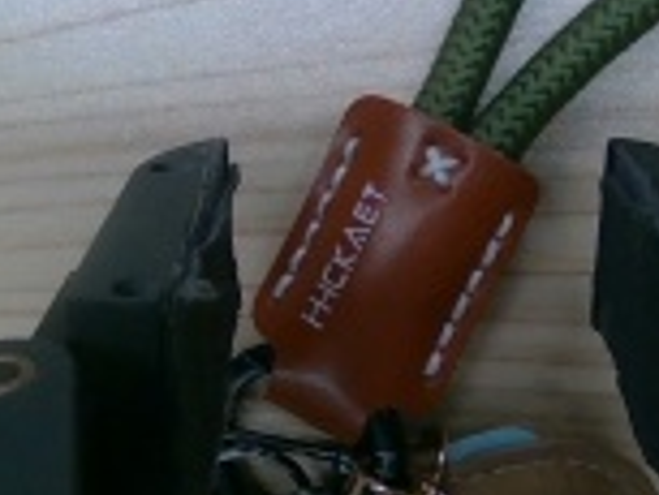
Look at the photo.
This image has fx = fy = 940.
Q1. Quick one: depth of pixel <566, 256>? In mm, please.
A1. About 119 mm from the camera.

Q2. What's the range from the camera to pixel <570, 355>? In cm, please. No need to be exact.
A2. Roughly 12 cm from the viewpoint.

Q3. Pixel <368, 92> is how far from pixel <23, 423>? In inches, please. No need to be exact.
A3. It comes to 3 in.

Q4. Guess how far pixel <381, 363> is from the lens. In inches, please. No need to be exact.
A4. The depth is 4 in.

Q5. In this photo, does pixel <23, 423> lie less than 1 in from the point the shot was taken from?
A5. no

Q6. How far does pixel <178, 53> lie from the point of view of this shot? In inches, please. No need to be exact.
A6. It's 5 in away.

